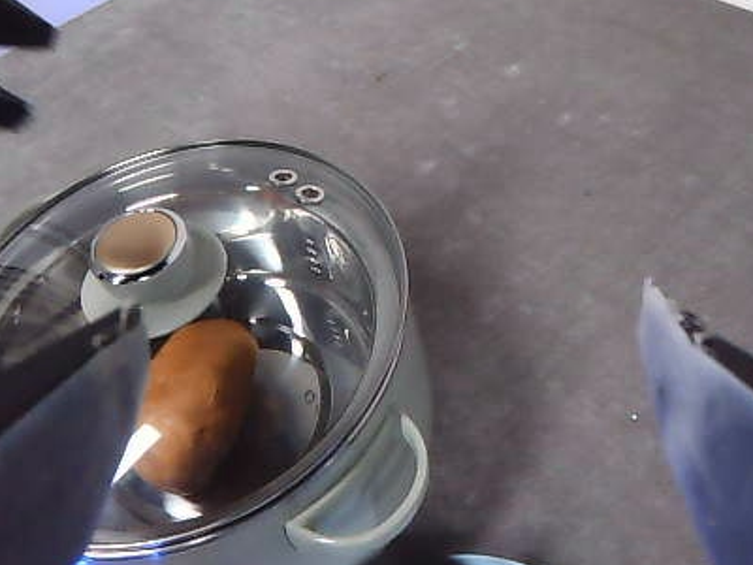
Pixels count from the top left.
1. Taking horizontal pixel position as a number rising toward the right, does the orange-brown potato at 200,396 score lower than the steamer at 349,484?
yes
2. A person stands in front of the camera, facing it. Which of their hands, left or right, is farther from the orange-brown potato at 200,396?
left
